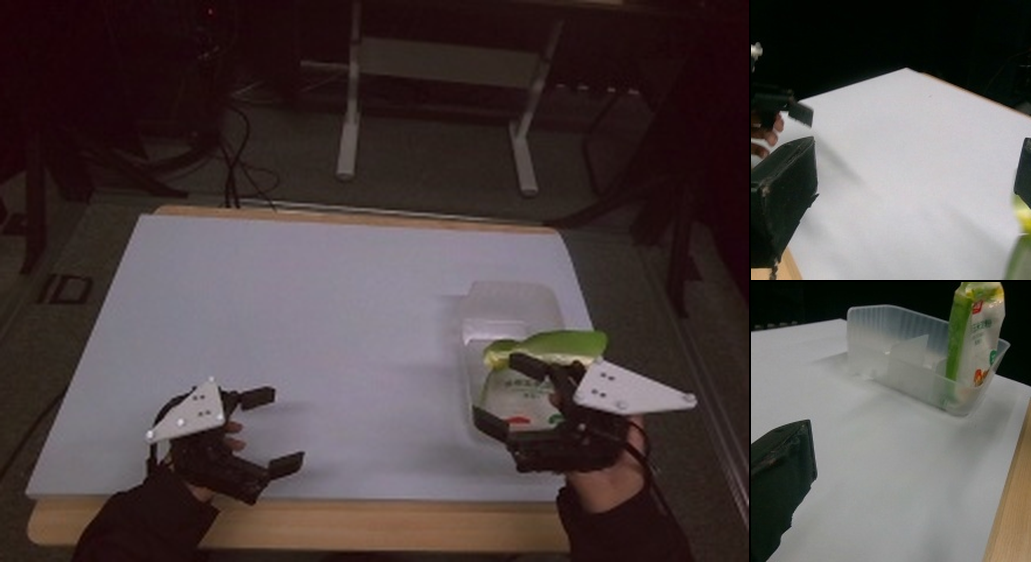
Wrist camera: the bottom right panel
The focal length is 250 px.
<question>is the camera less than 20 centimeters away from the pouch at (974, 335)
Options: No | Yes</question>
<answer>No</answer>
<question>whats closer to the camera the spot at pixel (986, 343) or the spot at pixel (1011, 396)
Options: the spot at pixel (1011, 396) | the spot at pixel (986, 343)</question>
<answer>the spot at pixel (986, 343)</answer>
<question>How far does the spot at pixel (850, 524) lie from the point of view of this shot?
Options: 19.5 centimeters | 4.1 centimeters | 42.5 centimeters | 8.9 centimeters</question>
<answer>19.5 centimeters</answer>
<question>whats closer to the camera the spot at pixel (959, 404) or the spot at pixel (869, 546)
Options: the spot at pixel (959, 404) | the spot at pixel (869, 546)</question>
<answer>the spot at pixel (869, 546)</answer>
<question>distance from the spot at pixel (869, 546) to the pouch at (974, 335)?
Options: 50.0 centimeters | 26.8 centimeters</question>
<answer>26.8 centimeters</answer>
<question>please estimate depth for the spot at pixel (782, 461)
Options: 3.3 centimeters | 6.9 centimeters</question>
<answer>6.9 centimeters</answer>
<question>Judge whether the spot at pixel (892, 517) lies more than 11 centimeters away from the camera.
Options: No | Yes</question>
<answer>Yes</answer>
